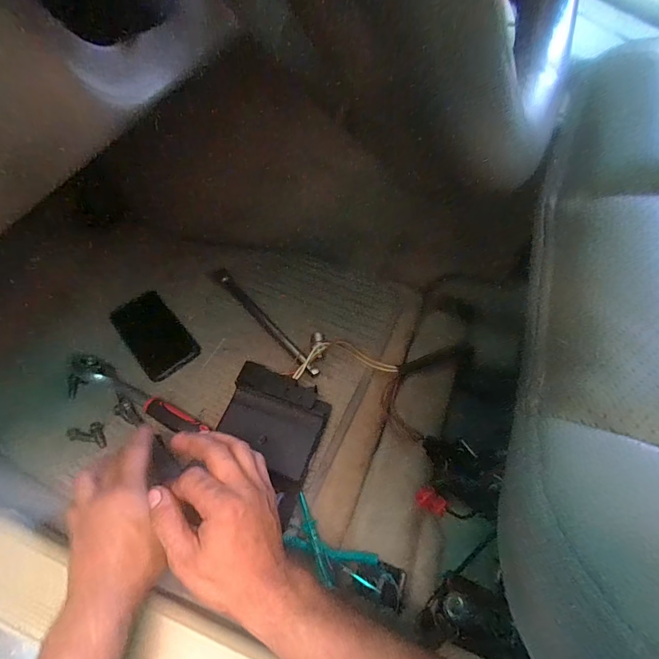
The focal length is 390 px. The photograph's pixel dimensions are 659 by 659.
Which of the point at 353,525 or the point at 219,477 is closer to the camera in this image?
the point at 219,477

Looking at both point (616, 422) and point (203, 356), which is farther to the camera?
point (203, 356)

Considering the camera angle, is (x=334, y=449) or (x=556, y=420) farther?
(x=334, y=449)

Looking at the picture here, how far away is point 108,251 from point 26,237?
101 mm

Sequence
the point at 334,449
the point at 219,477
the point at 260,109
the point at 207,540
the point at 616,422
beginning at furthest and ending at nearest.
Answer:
the point at 260,109 > the point at 334,449 > the point at 219,477 > the point at 207,540 > the point at 616,422

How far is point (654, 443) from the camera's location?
0.14 m

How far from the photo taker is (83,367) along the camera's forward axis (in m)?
0.55

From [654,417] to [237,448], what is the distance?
299 millimetres

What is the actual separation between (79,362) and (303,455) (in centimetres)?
34.5

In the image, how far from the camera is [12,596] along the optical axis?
0.34m

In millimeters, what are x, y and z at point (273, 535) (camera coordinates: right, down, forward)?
(-47, 170, 322)

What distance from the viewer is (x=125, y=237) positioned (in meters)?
0.60

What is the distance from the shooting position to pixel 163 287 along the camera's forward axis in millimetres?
622

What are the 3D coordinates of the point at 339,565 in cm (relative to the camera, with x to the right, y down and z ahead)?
(1.1, 26.4, 43.5)

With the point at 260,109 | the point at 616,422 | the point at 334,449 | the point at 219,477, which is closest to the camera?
the point at 616,422

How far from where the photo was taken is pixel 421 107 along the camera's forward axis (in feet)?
1.69

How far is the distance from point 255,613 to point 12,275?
545 millimetres

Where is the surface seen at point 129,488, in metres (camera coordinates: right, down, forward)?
(-0.173, 0.137, 0.336)

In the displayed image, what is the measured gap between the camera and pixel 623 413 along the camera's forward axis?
0.474 ft

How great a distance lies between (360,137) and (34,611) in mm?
643

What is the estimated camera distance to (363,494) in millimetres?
484

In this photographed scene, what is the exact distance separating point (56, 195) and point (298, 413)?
457 millimetres

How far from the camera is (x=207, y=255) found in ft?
2.06
